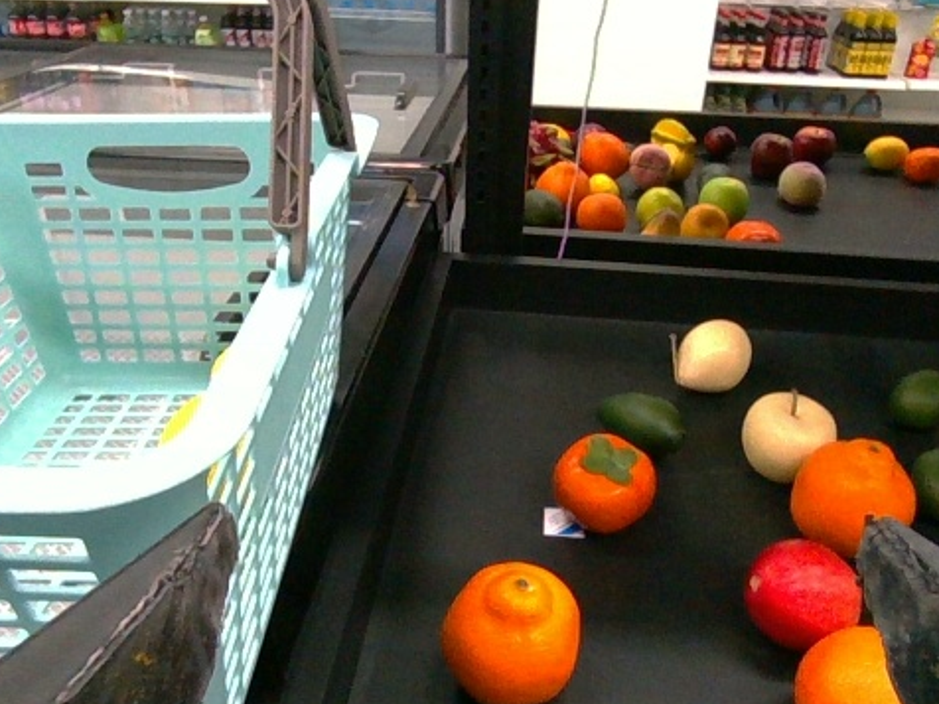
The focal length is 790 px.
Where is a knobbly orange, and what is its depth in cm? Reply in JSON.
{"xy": [511, 632], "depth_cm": 49.1}
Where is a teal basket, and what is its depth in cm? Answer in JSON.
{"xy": [46, 344], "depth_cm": 55.1}
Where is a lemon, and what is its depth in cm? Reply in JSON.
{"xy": [886, 152], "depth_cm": 157.0}
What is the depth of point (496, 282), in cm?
99.8
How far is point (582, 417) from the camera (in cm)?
81.8
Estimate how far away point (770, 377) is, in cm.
88.7
